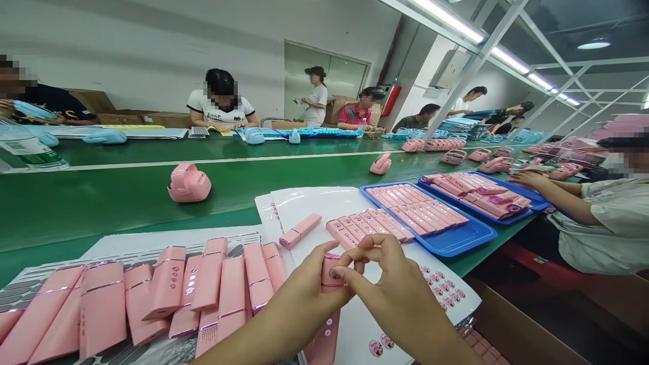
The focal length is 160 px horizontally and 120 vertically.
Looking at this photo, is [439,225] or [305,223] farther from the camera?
[439,225]

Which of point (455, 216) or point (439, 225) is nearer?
point (439, 225)

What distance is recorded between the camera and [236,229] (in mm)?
360

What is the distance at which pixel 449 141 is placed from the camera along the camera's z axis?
1.456m

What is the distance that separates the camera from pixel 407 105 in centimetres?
311.9

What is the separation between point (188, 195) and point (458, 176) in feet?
3.084

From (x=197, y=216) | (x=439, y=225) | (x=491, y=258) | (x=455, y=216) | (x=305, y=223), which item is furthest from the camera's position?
(x=491, y=258)

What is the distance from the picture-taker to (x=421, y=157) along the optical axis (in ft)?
4.355

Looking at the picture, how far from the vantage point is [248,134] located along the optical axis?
913 millimetres

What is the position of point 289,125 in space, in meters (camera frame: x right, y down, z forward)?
(-0.372, -1.014, 2.032)

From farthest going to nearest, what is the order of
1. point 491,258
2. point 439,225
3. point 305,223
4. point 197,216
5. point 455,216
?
point 491,258 → point 455,216 → point 439,225 → point 197,216 → point 305,223

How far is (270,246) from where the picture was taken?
0.307 m

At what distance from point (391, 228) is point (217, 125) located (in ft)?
4.753

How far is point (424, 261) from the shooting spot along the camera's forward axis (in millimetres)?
341

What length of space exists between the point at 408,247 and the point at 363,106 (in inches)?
73.04

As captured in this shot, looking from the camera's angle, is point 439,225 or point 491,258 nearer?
point 439,225

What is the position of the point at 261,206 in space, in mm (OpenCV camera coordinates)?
(-157, 79, 434)

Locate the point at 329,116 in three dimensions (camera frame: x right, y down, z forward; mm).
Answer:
(208, -1832, 3155)

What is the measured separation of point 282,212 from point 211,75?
4.154ft

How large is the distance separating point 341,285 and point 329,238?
0.600 ft

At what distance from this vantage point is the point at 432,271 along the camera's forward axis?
0.320 metres

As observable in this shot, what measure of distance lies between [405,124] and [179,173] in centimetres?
275.0

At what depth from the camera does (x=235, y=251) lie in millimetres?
306
